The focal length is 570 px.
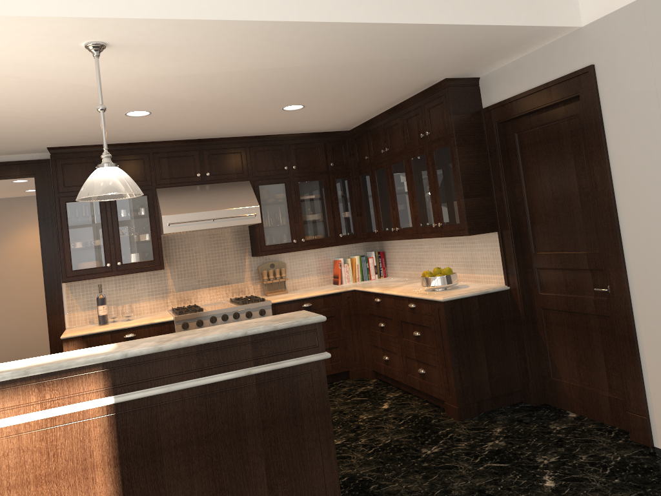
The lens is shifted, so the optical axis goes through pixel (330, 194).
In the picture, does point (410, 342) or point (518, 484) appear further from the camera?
point (410, 342)

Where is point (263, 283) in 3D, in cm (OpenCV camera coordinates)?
(-70, 94, 601)

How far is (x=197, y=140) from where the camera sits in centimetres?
574

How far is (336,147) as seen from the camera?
6.29 m

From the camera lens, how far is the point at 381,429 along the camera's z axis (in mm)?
4235

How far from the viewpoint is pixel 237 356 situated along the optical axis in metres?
2.72

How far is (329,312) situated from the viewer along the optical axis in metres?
5.74

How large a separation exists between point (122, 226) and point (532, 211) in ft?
12.1

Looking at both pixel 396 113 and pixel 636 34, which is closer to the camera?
pixel 636 34

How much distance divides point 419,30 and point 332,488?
8.18 ft

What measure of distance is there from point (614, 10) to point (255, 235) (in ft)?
12.5

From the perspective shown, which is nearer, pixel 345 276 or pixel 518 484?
pixel 518 484

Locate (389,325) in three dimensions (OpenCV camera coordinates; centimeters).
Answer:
(54, 121, 522)

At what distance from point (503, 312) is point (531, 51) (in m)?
1.99

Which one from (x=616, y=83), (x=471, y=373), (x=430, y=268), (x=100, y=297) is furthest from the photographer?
(x=430, y=268)

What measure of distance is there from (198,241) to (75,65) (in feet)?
9.96

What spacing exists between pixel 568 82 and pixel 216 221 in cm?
330

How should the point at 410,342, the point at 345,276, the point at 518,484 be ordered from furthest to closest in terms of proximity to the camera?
the point at 345,276
the point at 410,342
the point at 518,484

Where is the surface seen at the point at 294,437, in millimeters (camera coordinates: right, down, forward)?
(-177, 1184, 2773)

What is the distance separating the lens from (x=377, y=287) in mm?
5580

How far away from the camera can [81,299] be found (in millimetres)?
5494

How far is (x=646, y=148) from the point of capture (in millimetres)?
3259

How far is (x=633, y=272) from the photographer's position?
3.42 m
